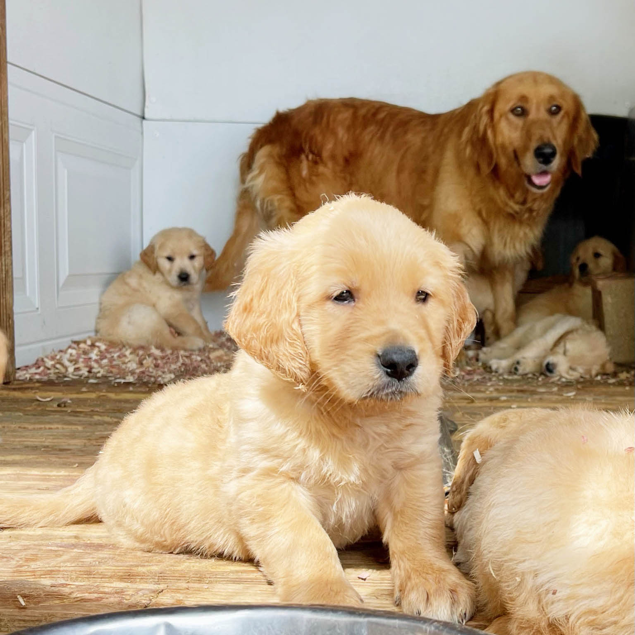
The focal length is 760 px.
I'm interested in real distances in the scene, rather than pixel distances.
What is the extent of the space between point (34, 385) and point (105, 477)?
2.15 m

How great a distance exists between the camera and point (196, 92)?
17.6 feet

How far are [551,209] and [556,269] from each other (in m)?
1.41

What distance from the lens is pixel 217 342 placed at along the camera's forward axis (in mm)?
5270

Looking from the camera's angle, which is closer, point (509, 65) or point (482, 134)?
point (482, 134)

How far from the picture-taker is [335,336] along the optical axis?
4.25 ft

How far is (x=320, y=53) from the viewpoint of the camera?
526cm

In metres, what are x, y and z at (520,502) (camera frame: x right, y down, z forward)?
(0.32, 0.29, 1.20)

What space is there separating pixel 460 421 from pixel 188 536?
1618 mm

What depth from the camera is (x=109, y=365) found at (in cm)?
429

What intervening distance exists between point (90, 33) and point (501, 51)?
268 centimetres

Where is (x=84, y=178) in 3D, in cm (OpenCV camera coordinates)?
(-145, -86, 474)

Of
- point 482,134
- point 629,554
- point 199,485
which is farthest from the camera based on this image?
point 482,134

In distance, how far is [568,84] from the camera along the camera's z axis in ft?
16.6

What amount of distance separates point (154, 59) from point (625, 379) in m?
3.78

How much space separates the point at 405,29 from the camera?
5.18m

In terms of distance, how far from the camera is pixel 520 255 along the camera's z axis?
448cm

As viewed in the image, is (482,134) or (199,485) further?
(482,134)

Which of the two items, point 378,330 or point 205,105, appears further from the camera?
point 205,105

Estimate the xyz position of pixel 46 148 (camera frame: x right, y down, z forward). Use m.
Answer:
(-1.51, -0.94, 4.23)

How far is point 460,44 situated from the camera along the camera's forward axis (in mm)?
5164

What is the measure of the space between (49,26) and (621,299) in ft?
11.9

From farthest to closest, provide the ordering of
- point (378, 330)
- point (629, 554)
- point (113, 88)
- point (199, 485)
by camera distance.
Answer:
point (113, 88) > point (199, 485) > point (378, 330) > point (629, 554)
